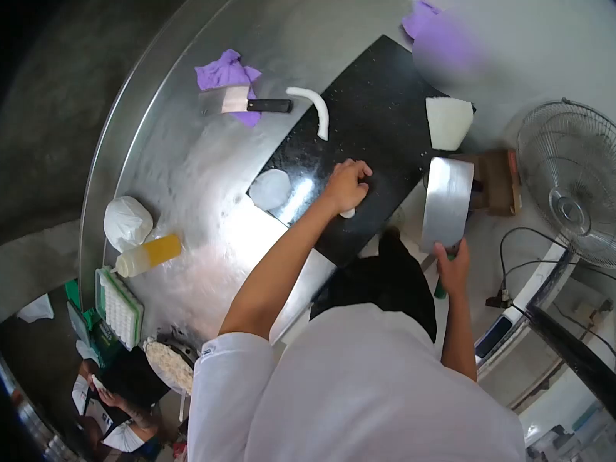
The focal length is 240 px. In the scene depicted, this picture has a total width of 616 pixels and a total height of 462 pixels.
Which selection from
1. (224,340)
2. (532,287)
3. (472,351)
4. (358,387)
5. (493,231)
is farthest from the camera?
(493,231)

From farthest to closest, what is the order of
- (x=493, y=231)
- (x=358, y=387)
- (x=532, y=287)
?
(x=493, y=231) > (x=532, y=287) > (x=358, y=387)

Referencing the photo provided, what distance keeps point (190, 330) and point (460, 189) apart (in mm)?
931

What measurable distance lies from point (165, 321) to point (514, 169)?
1506 mm

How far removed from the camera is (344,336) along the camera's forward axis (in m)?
0.274

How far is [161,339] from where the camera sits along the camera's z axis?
781mm

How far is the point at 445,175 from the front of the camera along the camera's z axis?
1.290ft

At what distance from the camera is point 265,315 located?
0.315 metres

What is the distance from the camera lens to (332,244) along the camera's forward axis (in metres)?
0.563

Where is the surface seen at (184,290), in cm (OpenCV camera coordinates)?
(-42.2, 19.3, 70.6)

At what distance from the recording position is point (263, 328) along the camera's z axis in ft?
1.030

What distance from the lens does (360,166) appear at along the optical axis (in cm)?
46.6

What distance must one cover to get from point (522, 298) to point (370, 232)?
584 millimetres

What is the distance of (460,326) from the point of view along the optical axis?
0.378m

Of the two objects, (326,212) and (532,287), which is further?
(532,287)

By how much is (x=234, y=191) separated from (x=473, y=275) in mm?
992

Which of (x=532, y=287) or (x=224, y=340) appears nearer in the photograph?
(x=224, y=340)

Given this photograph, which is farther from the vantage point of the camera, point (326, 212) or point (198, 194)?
point (198, 194)

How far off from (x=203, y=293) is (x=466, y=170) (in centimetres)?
78.4

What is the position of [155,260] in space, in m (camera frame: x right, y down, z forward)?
(-0.527, 0.092, 0.683)

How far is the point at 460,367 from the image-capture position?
0.345m

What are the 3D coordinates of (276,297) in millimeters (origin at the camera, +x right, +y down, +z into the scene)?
(-46, 96, 333)

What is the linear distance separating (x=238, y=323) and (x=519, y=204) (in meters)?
1.044
